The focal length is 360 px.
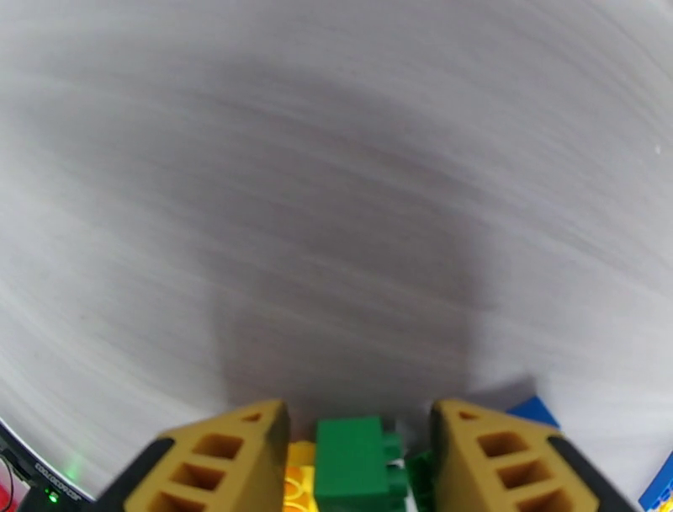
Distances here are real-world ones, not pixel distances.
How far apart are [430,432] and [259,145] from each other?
3.22 inches

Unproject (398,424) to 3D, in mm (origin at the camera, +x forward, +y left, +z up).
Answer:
(99, -14, -56)

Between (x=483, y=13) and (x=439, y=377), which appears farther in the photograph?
(x=439, y=377)

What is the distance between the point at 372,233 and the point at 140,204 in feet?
0.209

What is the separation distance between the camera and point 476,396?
0.098m

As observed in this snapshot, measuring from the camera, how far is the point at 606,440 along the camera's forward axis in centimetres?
10.9

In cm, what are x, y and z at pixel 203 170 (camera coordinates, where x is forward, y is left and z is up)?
(8.1, 3.7, 1.9)

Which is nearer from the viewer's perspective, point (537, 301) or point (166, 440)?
point (166, 440)

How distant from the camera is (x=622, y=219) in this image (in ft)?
0.282

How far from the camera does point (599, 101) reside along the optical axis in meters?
0.078

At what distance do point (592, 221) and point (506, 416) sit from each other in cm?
6.1

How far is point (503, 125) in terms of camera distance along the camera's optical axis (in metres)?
0.080

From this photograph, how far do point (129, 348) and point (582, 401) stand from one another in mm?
163

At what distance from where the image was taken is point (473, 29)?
0.243 ft

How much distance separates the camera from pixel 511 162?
82 mm

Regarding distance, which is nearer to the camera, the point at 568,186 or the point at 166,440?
the point at 166,440

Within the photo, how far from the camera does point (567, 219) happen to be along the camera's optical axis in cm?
8.6

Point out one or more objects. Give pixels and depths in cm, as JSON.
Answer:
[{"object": "table", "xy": [336, 169], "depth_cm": 8.2}, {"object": "green lego", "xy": [353, 464], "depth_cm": 7.7}]
